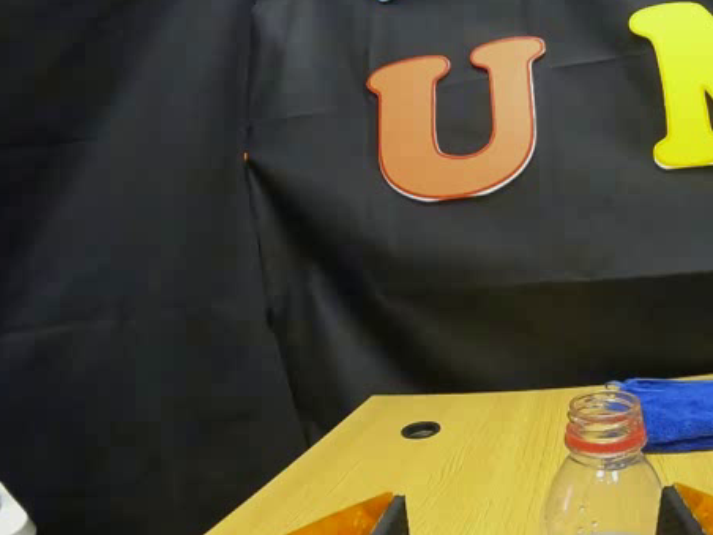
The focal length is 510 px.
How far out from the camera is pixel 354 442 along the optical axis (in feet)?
1.93

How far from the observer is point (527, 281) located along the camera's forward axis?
2.110ft

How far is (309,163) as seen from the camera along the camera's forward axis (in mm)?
813

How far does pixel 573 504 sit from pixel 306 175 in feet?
2.40

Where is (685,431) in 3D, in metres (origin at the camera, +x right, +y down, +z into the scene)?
(0.303, 0.182, 0.381)

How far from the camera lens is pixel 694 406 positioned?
1.355 feet

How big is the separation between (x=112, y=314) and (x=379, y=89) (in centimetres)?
55.8

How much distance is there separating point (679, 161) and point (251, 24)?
0.82m

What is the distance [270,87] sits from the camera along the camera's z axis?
0.85 metres

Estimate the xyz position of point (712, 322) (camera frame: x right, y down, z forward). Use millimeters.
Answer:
(449, 79, 524)

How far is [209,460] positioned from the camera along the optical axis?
2.387 feet

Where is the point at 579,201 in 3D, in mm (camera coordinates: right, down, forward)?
(285, -102, 604)

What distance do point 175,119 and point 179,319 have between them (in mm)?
351

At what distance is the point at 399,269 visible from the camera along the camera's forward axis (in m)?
0.74

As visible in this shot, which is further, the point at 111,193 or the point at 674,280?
the point at 111,193

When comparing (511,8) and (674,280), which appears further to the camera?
(511,8)

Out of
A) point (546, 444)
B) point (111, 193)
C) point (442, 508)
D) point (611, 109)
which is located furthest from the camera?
point (111, 193)

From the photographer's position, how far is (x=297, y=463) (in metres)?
0.55

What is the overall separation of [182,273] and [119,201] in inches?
6.36

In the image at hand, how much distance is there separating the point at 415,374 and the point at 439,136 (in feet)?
1.35

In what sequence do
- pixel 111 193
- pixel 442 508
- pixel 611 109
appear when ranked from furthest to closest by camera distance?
1. pixel 111 193
2. pixel 611 109
3. pixel 442 508

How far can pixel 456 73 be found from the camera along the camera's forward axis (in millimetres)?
700

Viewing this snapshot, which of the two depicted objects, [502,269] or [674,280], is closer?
[674,280]
